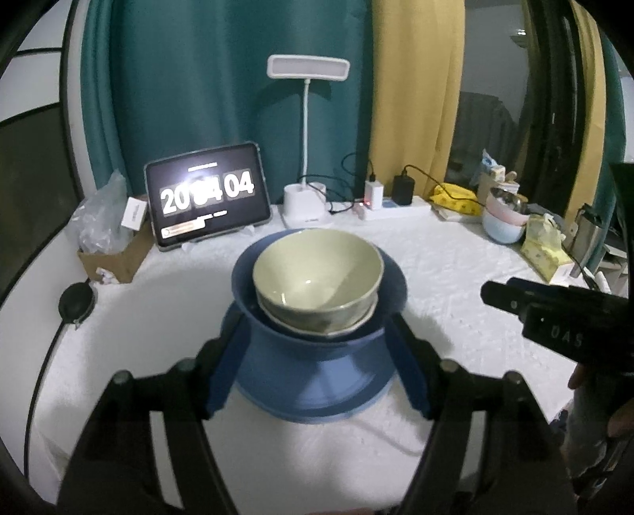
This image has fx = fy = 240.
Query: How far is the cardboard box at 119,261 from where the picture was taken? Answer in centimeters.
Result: Close to 31.2 cm.
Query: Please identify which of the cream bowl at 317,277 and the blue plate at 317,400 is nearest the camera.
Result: Closer: the blue plate
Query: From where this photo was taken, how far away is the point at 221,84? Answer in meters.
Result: I'd estimate 0.400 m.
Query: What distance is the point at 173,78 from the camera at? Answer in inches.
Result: Approximately 13.4 in.
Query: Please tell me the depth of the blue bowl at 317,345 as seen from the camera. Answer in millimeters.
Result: About 163 mm from the camera.
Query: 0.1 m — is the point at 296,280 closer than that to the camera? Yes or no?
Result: No
